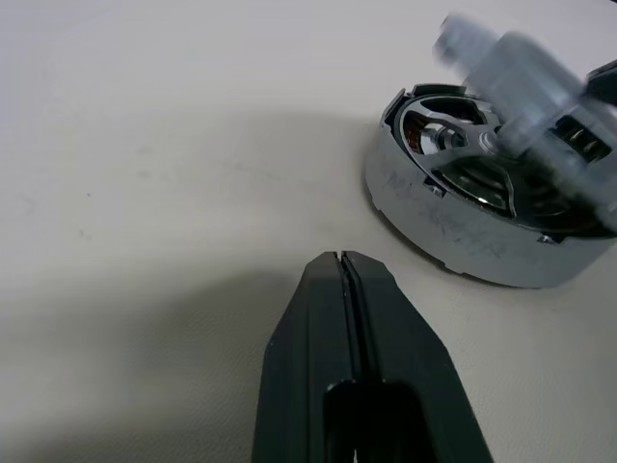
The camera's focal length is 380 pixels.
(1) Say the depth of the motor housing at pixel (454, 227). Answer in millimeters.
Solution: 113 mm.
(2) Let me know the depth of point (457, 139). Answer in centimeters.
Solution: 12.9 cm.
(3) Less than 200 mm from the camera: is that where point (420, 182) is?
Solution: Yes.
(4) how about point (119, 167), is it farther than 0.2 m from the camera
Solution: No.
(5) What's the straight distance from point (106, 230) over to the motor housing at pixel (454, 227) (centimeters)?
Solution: 10.2 cm.
